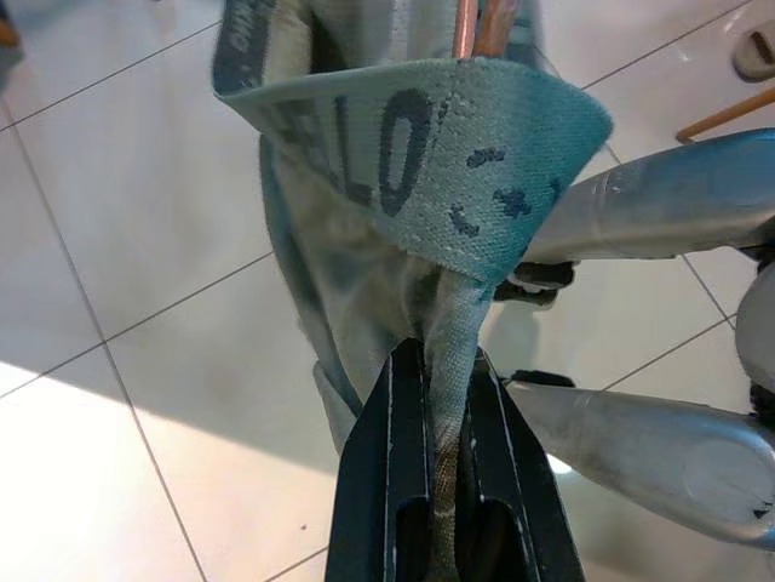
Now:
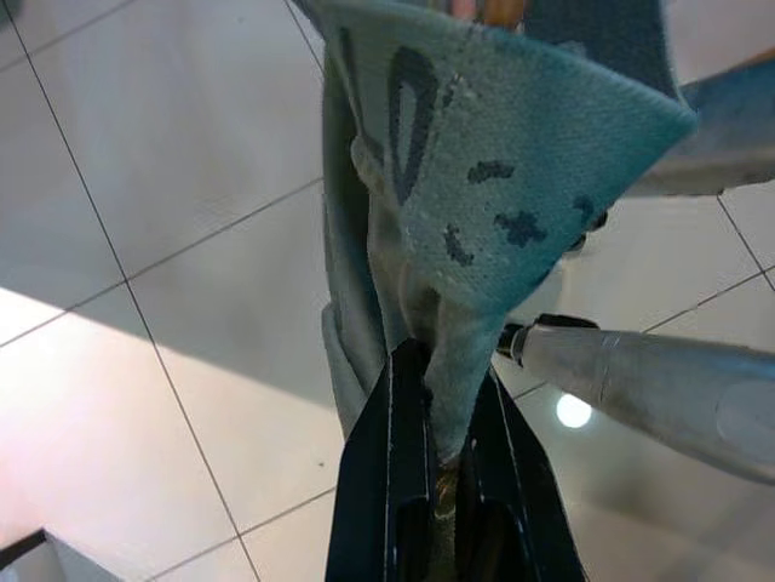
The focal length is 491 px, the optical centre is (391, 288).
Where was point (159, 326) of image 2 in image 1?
[137, 388]
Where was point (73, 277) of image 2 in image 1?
[49, 340]
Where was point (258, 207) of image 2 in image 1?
[240, 268]
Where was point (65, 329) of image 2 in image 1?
[39, 393]
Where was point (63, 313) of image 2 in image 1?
[37, 377]
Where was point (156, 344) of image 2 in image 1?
[134, 407]
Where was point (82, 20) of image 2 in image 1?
[69, 90]
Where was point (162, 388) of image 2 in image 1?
[139, 453]
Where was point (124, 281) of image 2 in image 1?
[102, 343]
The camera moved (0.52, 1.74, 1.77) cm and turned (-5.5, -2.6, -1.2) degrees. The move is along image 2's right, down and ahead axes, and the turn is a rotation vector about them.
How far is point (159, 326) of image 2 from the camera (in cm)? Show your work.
Same point in image 1: (137, 388)
Lens distortion: small
Corrected for the turn = (137, 388) rotated by (5.5, 2.6, 1.2) degrees = (166, 333)
Disparity in x = 166 − 159 = 7 px, too small to triangulate
Depth by eye ≈ 92.1 cm
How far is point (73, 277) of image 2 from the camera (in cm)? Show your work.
Same point in image 1: (49, 340)
Lens distortion: small
Corrected for the turn = (49, 340) rotated by (5.5, 2.6, 1.2) degrees = (82, 285)
Disparity in x = 82 − 73 = 9 px, too small to triangulate
Depth by eye ≈ 92.9 cm
